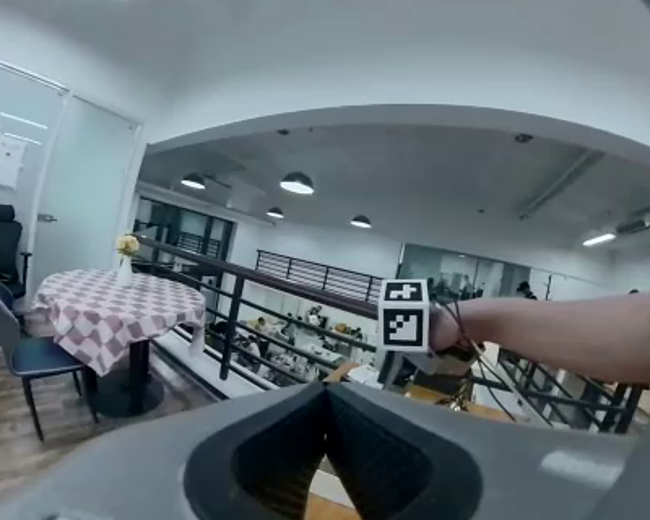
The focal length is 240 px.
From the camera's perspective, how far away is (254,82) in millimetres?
1840

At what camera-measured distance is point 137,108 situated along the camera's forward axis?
2304mm

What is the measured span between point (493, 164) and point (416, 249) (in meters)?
2.87

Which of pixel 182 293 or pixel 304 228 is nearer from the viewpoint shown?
pixel 182 293

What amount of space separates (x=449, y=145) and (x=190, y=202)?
5606mm

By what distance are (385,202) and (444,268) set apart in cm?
226.9

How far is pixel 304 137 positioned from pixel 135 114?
2.90 meters

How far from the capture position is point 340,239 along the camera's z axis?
6.91 m

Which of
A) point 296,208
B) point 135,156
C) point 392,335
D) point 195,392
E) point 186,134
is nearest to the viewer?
point 392,335

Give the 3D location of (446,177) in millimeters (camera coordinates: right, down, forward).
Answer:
(2494, -1708, 4649)

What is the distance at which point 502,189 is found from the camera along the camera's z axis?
4337 millimetres

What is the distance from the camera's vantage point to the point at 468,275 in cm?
548.7

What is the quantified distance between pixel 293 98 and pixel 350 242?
17.420 ft

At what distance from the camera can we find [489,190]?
457.5cm

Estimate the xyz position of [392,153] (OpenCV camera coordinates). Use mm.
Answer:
(1251, -1992, 4297)

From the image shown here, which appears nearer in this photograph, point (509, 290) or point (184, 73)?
point (184, 73)

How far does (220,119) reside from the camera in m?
1.97

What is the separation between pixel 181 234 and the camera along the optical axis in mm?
6170

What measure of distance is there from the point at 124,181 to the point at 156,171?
8.735ft

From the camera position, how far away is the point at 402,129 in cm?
349.7

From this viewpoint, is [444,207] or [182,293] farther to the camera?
[444,207]

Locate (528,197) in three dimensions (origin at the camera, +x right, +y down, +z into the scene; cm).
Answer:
(430.3, -134.6, 424.3)

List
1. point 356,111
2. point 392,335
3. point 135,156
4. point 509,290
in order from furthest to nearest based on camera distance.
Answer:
point 509,290
point 135,156
point 356,111
point 392,335
